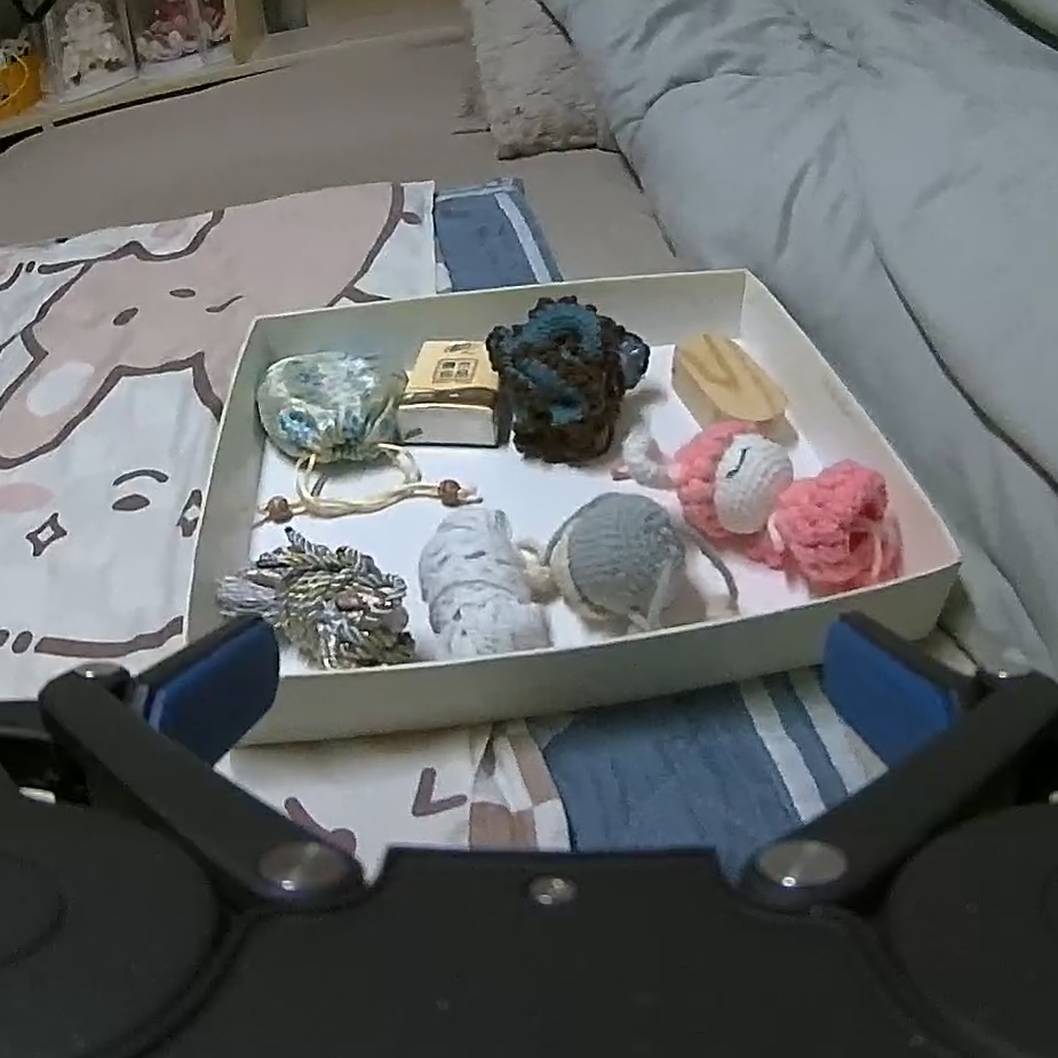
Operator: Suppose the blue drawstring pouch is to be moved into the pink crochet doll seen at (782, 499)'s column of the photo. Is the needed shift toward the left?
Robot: no
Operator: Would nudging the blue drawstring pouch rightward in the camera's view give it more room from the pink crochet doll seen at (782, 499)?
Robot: no
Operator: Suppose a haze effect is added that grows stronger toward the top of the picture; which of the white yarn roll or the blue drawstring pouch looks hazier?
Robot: the blue drawstring pouch
